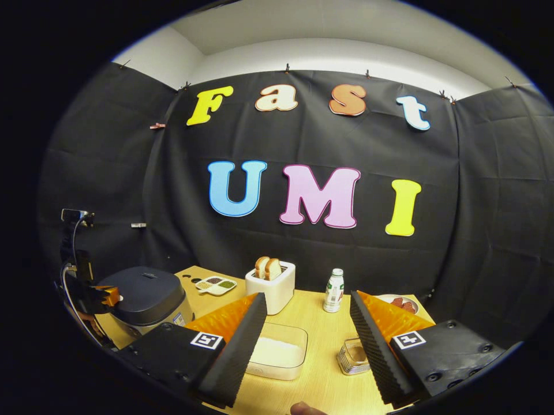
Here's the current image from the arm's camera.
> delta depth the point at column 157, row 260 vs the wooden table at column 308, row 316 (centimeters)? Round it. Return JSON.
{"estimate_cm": 42}
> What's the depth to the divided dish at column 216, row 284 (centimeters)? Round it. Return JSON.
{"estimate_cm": 73}
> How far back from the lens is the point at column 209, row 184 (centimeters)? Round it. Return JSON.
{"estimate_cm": 94}
